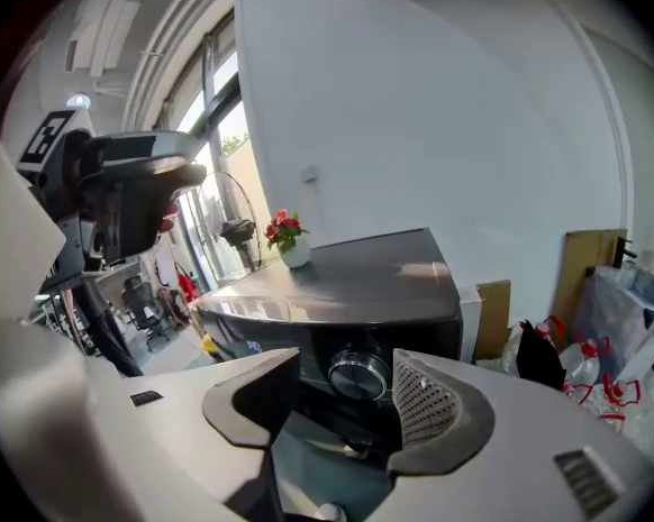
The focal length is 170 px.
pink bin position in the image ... Not in this picture.
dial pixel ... x=359, y=377
